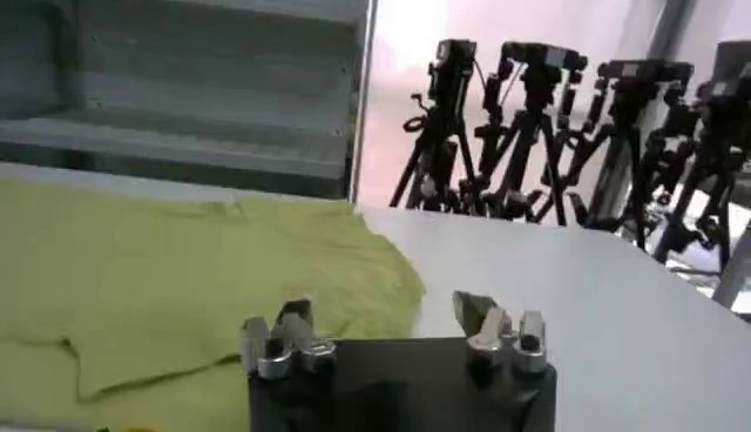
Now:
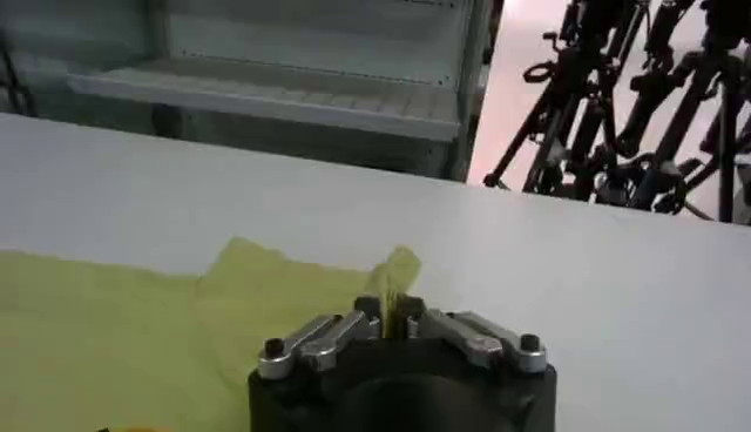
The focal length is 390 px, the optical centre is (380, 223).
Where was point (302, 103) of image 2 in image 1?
[210, 149]
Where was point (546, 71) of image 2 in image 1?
[420, 123]
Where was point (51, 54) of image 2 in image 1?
out of view
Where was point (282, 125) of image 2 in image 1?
[196, 170]
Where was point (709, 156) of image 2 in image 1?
[548, 188]
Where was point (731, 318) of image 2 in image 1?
[447, 261]
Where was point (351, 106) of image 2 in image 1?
[254, 151]
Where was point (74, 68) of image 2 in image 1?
out of view
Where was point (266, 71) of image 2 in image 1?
[180, 122]
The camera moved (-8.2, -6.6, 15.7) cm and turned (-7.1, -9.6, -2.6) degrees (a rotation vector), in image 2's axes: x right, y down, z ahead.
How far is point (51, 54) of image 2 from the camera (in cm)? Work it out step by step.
In image 1: out of view, so can't triangulate
Depth by eye ≈ 86.7 cm
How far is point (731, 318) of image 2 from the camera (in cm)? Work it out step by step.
In image 1: (447, 261)
Lens distortion: small
Corrected for the turn = (447, 261) rotated by (7.1, 9.6, 2.6) degrees = (516, 218)
Disparity in x = 516 - 731 = -215 px
Pixels from centre = 516 - 380 = 136 px
Depth = (focal length · move right - pixels from centre · move ahead) / disparity = (390 · (-8.2) - 136 · 15.7) / (-215) = (-3198 - 2135.2) / (-215) = -5333.2 / (-215) = 24.8 cm
